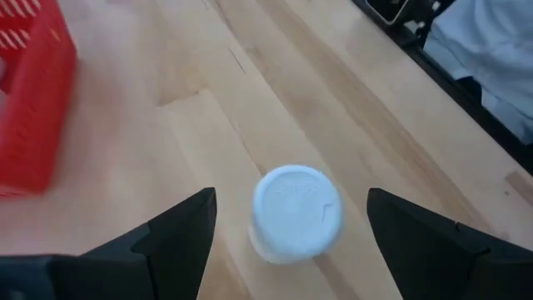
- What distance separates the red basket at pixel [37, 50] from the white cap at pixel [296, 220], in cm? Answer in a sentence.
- In the real scene, the red basket at pixel [37, 50] and the white cap at pixel [296, 220] are separated by 18 centimetres, point to point.
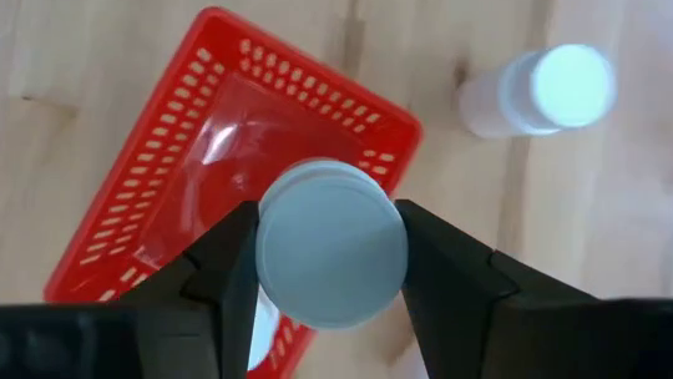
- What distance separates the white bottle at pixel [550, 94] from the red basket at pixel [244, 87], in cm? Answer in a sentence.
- In the real scene, the white bottle at pixel [550, 94] and the red basket at pixel [244, 87] are separated by 15 centimetres, point to point.
